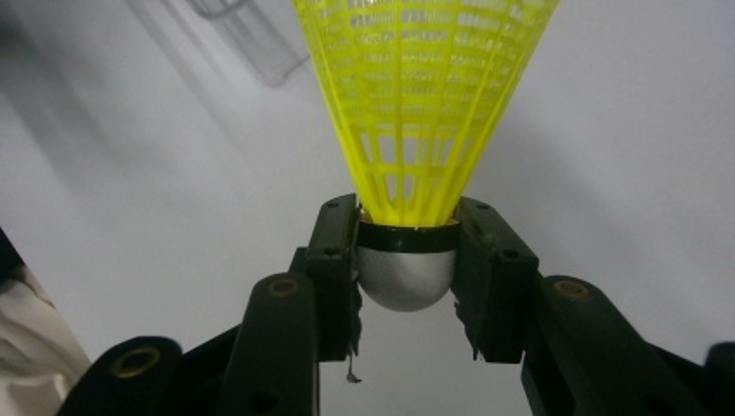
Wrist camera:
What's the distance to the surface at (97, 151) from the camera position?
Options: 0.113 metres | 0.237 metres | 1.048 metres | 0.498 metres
0.237 metres
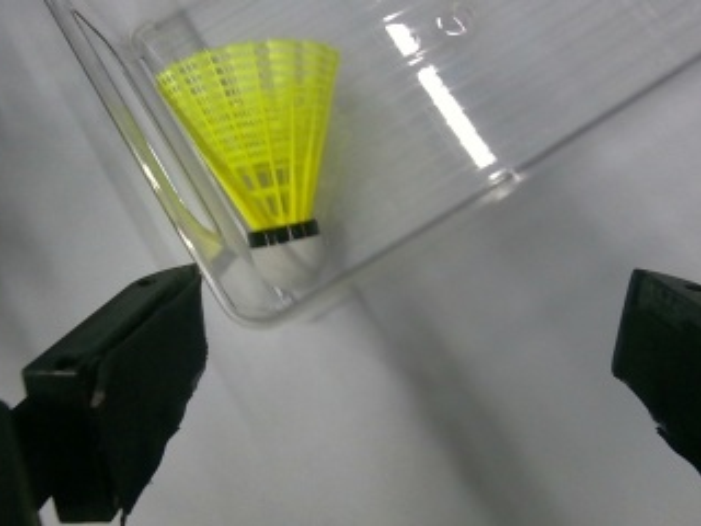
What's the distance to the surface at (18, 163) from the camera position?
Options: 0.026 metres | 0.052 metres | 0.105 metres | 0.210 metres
0.210 metres
